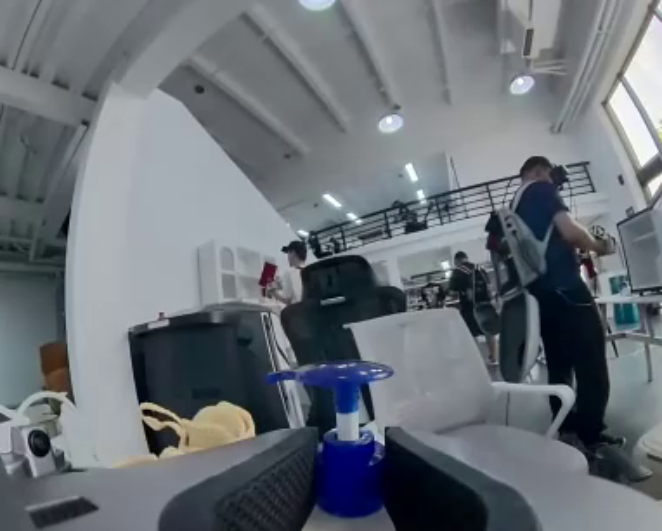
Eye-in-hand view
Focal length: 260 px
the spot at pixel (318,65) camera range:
184.3 in
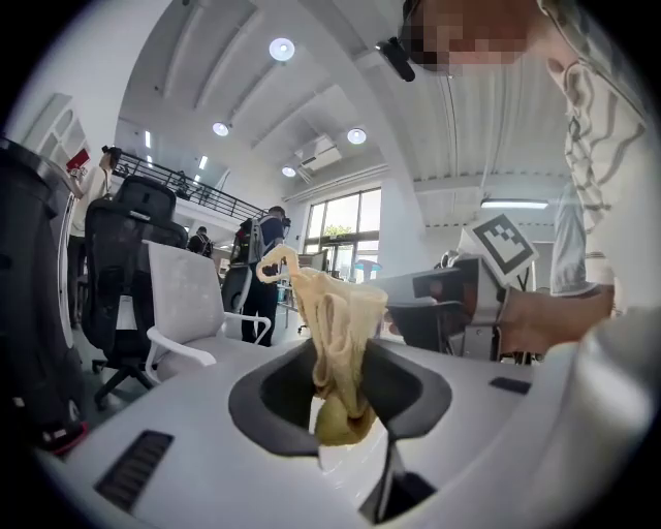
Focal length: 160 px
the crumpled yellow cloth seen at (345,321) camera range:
3.3 in
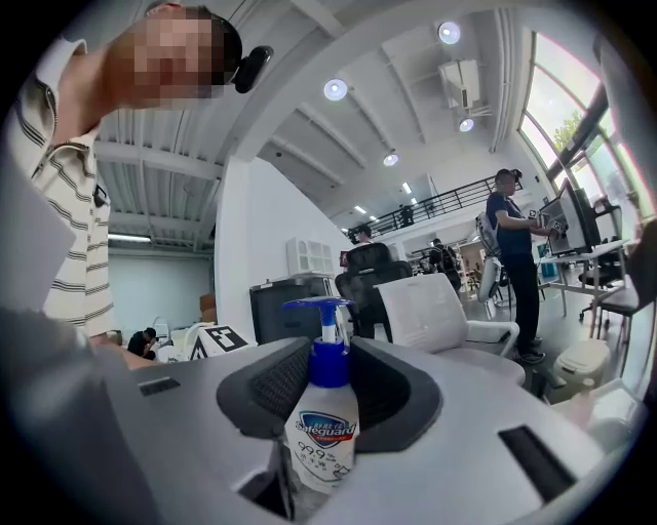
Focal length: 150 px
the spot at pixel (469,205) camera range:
146.7 in
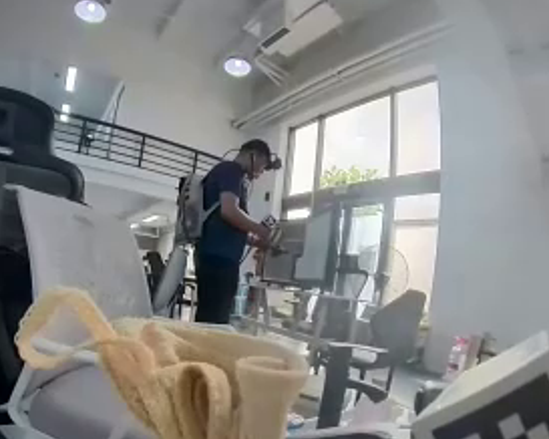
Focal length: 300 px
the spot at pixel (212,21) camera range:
215.3 in
